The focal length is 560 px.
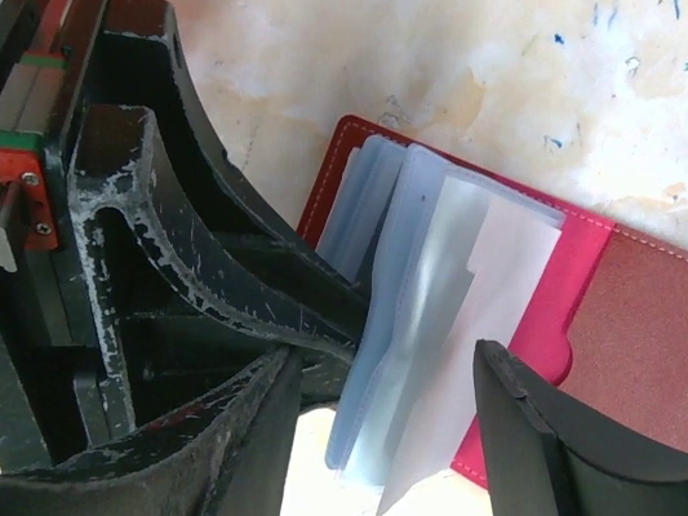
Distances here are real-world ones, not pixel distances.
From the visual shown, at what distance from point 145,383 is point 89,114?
0.064 metres

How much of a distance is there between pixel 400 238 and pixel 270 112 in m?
0.086

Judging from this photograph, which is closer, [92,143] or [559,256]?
[92,143]

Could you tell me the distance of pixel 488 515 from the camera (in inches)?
7.99

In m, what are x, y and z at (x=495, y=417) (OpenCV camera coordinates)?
(0.031, 0.033, 0.112)

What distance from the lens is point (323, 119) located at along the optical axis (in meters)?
0.206

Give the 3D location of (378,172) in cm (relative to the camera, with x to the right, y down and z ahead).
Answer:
(1.2, -2.9, 18.7)

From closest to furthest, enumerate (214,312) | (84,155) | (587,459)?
(587,459) < (84,155) < (214,312)

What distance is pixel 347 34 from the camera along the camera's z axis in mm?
201

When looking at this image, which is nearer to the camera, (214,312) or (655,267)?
(214,312)

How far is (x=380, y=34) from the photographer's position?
7.78 inches

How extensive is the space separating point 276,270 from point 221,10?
4.30 inches

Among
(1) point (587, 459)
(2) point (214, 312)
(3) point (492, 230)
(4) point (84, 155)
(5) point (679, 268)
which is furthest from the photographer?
(5) point (679, 268)

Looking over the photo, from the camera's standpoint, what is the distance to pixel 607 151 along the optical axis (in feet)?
0.593

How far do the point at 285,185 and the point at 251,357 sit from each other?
8.9cm

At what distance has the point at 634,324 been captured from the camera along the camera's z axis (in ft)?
0.600

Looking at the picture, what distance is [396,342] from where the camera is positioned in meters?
0.150

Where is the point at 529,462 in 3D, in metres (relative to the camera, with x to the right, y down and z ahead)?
(0.029, 0.032, 0.083)

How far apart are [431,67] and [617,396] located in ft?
0.436

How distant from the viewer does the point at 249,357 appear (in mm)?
139

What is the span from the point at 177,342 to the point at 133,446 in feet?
0.168

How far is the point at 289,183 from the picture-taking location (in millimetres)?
211
